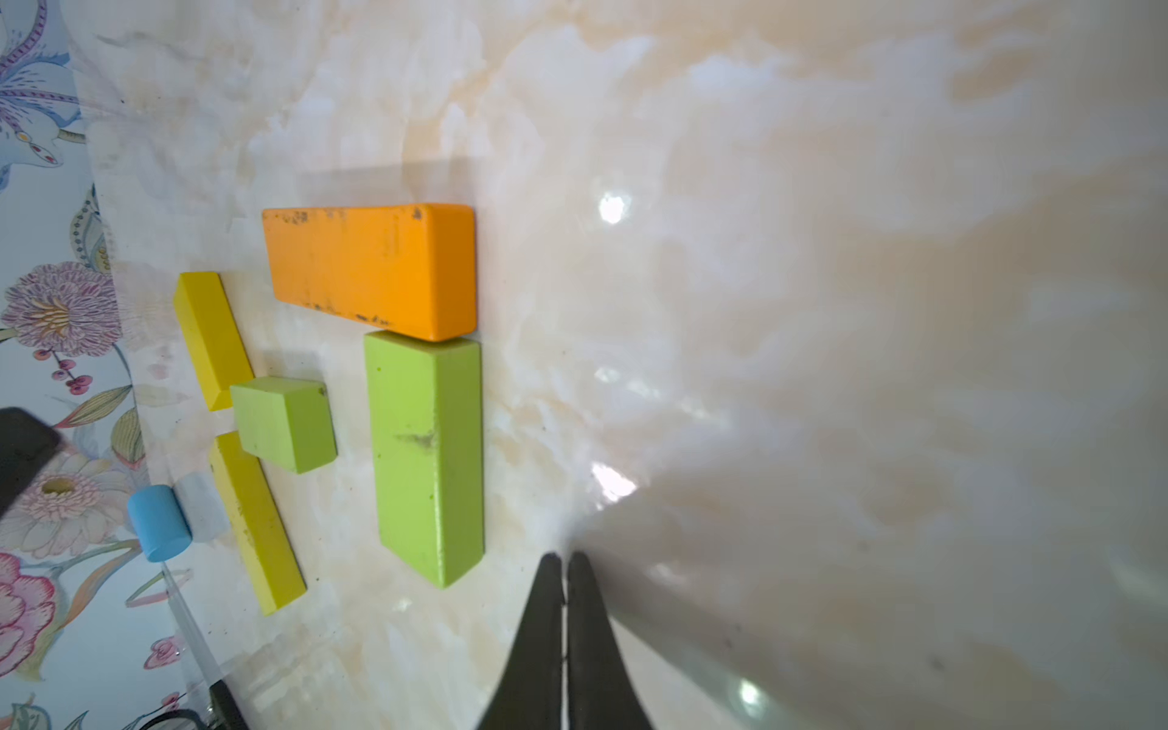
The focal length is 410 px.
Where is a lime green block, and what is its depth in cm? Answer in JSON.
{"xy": [423, 376], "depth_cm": 9.3}
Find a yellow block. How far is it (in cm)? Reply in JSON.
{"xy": [277, 581], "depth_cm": 20.5}
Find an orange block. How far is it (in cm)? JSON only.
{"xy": [379, 267], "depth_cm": 9.7}
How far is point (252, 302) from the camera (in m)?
0.188
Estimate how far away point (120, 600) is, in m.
0.496
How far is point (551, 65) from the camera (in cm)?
7.9
